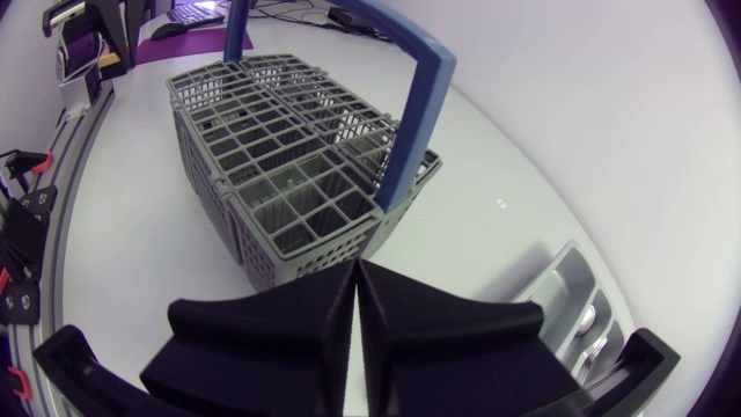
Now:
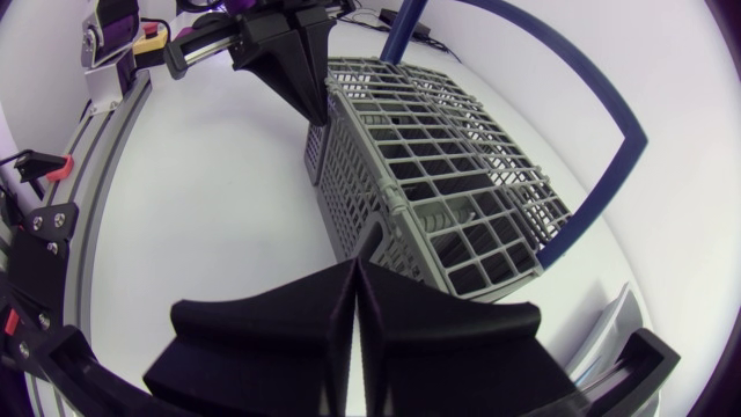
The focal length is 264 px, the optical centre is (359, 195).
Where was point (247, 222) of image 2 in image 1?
[180, 191]
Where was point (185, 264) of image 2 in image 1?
[134, 225]
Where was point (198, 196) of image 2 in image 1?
[146, 175]
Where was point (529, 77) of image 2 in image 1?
[467, 57]
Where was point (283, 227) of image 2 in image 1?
hidden
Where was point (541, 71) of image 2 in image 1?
[478, 51]
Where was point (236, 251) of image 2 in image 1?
[171, 213]
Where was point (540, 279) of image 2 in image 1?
[459, 236]
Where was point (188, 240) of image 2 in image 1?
[137, 208]
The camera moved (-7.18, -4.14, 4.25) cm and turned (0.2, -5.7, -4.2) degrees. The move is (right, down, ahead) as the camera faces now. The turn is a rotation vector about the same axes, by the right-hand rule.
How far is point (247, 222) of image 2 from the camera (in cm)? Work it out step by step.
In image 1: (180, 191)
Lens distortion: too large to triangulate
Estimated depth ≈ 22.0 cm
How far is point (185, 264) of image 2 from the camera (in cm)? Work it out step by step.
In image 1: (134, 225)
Lens distortion: too large to triangulate
Estimated depth ≈ 17.8 cm
